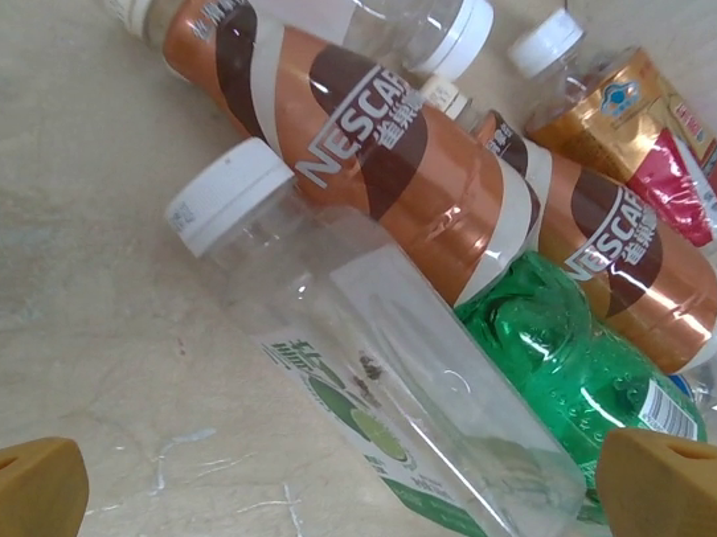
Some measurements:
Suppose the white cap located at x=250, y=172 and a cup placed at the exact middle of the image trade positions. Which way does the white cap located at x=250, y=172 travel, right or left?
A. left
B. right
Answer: B
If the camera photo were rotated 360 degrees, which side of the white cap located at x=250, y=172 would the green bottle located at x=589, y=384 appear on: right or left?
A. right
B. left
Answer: A
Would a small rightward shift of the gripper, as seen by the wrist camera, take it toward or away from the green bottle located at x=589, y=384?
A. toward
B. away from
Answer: A
